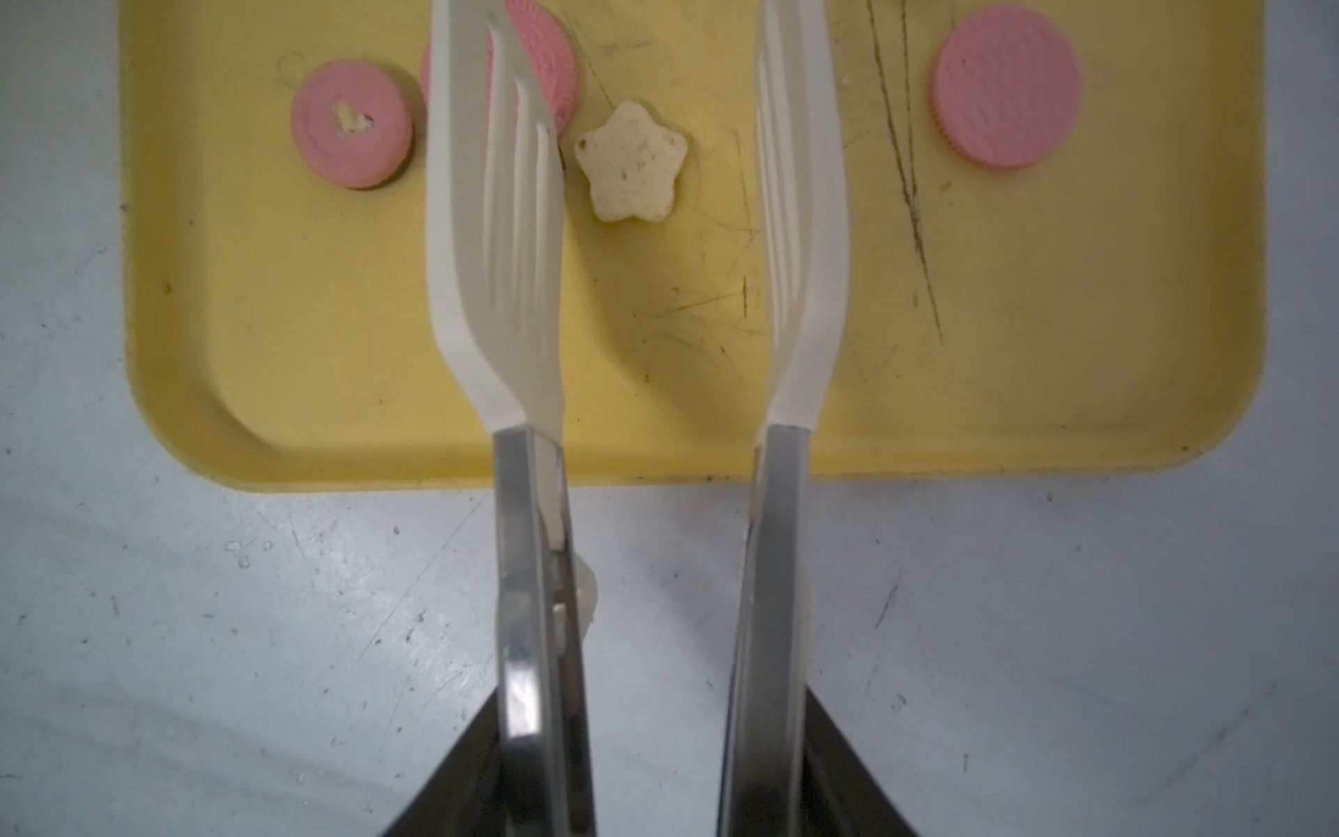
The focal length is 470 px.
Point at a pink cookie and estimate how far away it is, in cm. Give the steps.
Location: (1006, 91)
Endpoints: (936, 67), (1078, 107)
Size in pixels = √((1078 - 936)² + (107 - 67)²) = 148 px
Actual size ≈ 4.4 cm
Depth = focal length × actual size / size in pixels = 470 × 4.4 / 148 = 14.0 cm
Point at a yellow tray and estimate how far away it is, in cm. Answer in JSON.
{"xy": [1062, 341], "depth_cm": 14.1}
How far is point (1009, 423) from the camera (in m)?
0.140
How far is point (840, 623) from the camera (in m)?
0.140
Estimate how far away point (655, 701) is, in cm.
13.6
